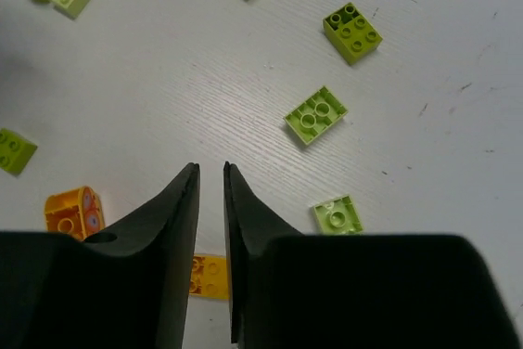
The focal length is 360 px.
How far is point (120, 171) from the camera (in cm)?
34.1
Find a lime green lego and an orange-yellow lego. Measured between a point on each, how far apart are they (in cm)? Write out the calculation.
Lime green lego: at (350, 33), depth ≈ 32.5 cm
Orange-yellow lego: at (72, 212), depth ≈ 29.8 cm
Offset across the image ≈ 28.4 cm
Depth offset = 32.5 - 29.8 = 2.7 cm
Straight-line distance = sqrt(offset across the image^2 + depth offset^2) = sqrt(28.4^2 + 2.7^2) = 28.5 cm
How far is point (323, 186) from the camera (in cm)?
31.9
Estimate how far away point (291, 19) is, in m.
0.359
